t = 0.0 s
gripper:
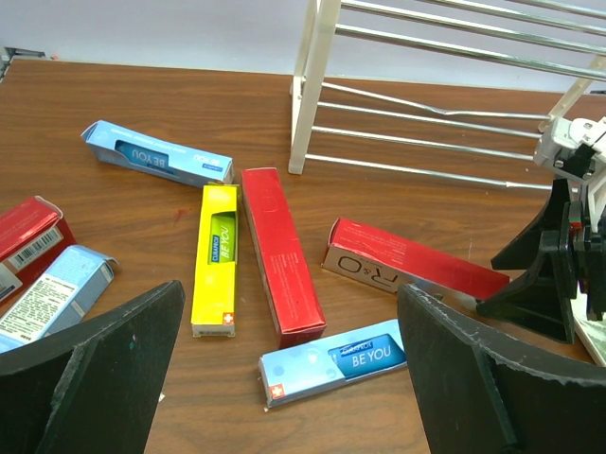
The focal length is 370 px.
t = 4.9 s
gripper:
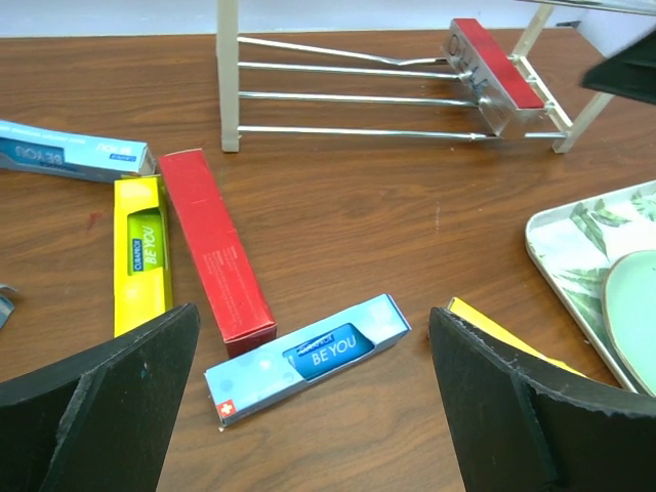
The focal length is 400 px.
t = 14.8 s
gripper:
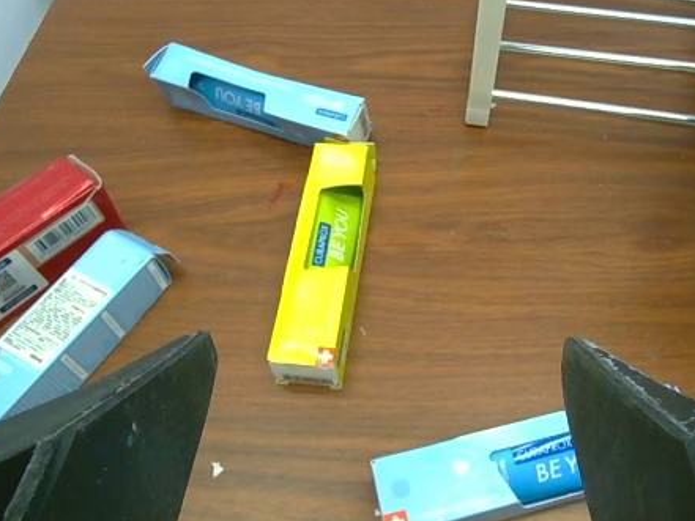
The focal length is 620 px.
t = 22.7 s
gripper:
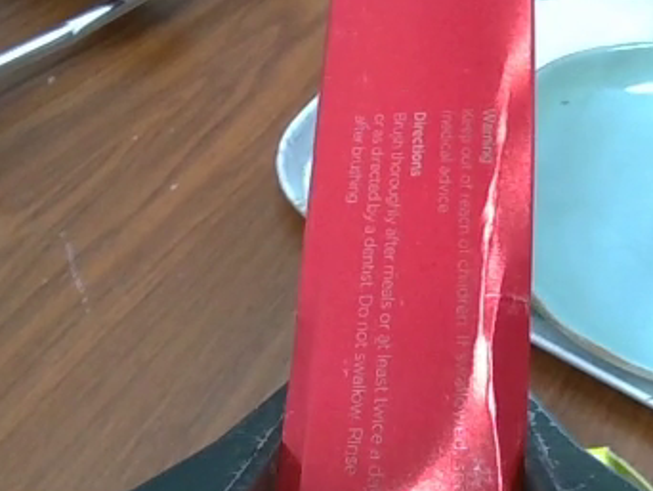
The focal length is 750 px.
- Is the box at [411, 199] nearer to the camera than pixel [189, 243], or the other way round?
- the box at [411, 199]
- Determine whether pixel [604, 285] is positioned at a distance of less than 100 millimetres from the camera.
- no
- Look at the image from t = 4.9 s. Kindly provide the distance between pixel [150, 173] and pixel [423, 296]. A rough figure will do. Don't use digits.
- two hundred ninety-five millimetres
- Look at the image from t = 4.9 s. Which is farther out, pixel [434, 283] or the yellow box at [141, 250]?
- pixel [434, 283]
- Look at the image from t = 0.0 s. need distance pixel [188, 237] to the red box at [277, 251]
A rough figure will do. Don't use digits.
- one hundred twelve millimetres
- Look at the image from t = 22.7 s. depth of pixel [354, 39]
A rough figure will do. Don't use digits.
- one hundred forty millimetres
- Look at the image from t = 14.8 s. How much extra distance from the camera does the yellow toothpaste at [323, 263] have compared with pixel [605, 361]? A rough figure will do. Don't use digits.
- two hundred forty-seven millimetres
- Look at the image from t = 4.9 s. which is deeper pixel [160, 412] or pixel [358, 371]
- pixel [358, 371]
